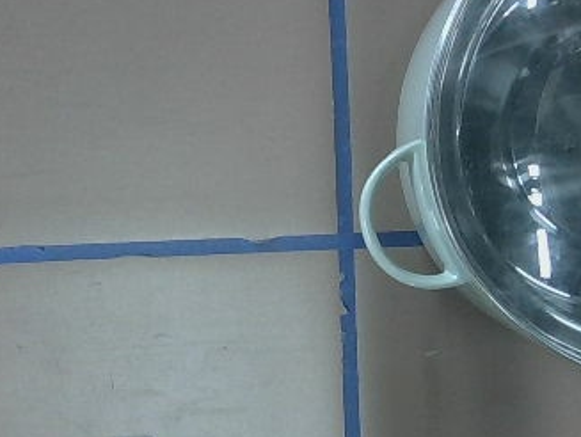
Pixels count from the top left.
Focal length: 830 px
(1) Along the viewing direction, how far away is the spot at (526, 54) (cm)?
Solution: 43.9 cm
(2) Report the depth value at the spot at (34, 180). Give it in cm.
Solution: 51.8 cm
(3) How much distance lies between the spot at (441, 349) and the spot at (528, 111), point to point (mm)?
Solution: 155 mm
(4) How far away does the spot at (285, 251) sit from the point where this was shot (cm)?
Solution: 51.3 cm
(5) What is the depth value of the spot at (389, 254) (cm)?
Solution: 51.1 cm
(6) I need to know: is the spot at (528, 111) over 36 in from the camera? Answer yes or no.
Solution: no
